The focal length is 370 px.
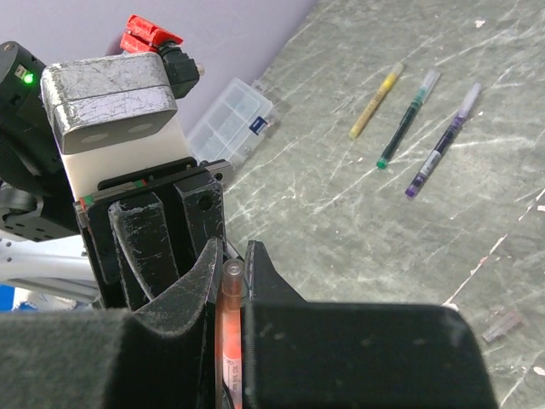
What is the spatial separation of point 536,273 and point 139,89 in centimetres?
36.0

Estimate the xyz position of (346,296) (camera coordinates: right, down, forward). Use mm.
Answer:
(84, 106, 427)

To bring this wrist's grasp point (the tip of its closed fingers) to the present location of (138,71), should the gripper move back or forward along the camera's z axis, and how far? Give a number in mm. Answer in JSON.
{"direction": "back", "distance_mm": 19}

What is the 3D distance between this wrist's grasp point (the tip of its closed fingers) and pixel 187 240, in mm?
40

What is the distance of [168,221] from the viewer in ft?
0.567

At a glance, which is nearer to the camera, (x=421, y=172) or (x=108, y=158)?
(x=108, y=158)

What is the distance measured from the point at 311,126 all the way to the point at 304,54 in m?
0.168

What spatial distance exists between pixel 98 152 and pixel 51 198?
0.122 m

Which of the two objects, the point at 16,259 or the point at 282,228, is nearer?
the point at 16,259

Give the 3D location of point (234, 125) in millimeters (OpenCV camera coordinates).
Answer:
(-65, -133, 623)

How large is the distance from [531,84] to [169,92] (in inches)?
16.54

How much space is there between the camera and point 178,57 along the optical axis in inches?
5.93

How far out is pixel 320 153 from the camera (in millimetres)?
537

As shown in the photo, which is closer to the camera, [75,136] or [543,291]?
[75,136]

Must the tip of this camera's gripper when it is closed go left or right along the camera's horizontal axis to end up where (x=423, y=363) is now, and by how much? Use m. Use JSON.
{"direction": "right", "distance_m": 0.026}

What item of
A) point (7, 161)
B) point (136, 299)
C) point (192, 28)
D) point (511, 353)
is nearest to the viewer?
point (136, 299)

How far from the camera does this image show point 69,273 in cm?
41.8

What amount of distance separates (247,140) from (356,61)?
20.7 centimetres

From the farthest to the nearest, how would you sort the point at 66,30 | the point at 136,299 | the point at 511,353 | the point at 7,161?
the point at 66,30 → the point at 511,353 → the point at 7,161 → the point at 136,299

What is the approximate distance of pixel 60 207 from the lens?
253 mm

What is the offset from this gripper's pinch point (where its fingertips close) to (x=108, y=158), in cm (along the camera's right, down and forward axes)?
(-6.0, -3.8, 1.1)

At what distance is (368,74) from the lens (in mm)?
545

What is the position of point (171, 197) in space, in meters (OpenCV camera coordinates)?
(-0.048, -0.003, 0.172)

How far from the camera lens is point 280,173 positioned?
571 mm

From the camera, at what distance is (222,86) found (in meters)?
0.701

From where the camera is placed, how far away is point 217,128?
0.651m

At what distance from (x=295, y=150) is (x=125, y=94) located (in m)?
0.454
